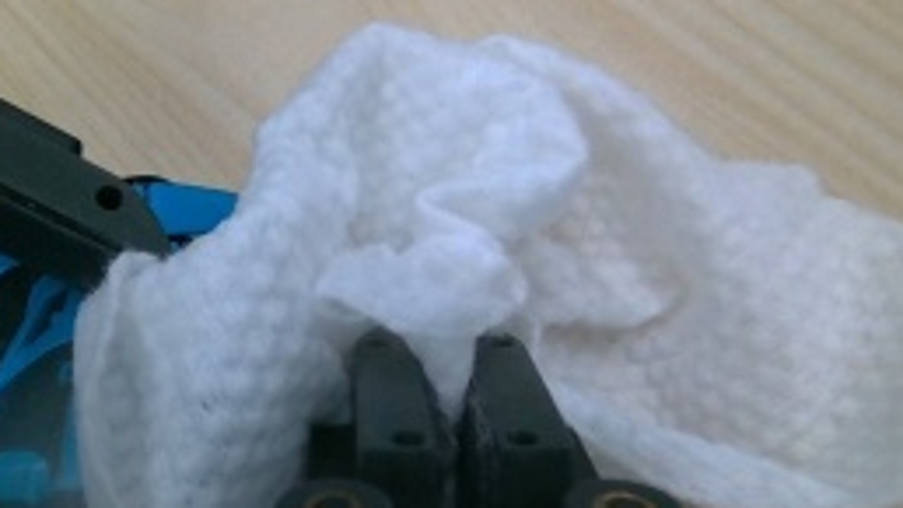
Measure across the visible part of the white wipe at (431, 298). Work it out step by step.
True size ≈ 9.5 cm
Opposite edges: (79, 355), (894, 224)
Size in pixels = √((894 − 79)² + (355 − 224)²) = 825 px
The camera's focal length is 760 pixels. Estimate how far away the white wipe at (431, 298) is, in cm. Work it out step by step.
Distance from the camera = focal length × true size / size in pixels = 760 × 9.5 / 825 = 8.8 cm
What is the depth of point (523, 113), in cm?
8.7
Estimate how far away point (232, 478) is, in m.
0.07
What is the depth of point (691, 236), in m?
0.09
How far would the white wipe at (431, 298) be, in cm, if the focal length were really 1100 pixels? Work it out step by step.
Distance from the camera = focal length × true size / size in pixels = 1100 × 9.5 / 825 = 12.7 cm
